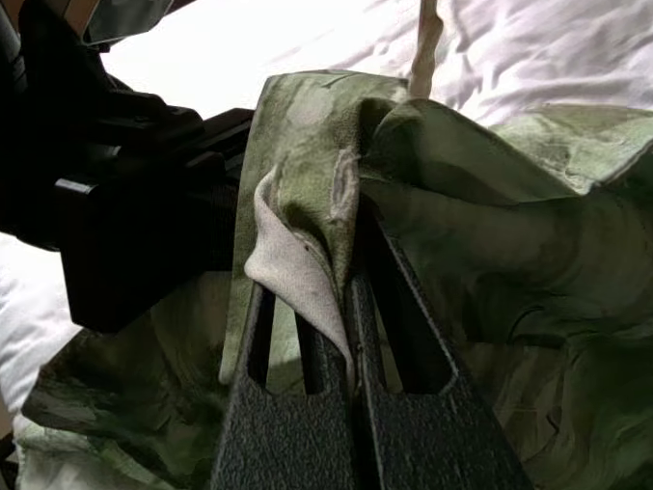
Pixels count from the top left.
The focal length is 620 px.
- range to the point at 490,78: 27 inches
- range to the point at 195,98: 29 inches
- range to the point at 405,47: 29 inches
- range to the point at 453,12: 30 inches
